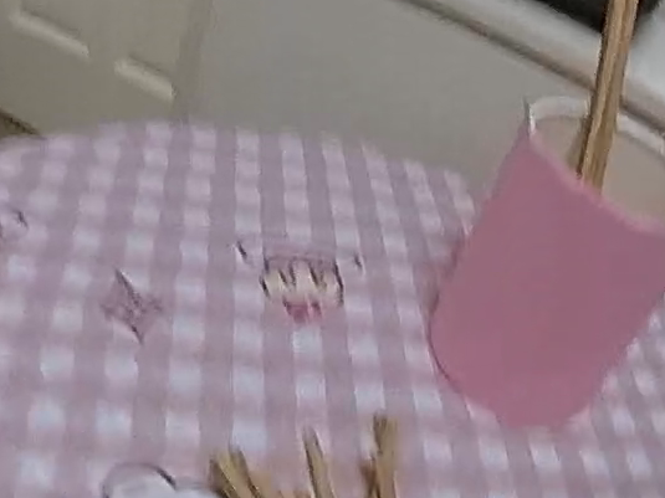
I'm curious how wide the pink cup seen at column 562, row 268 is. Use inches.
Width-wise, the pink cup seen at column 562, row 268 comes in at 3.0in.
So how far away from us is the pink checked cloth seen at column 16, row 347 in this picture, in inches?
The camera is separated from the pink checked cloth seen at column 16, row 347 by 10.8in.
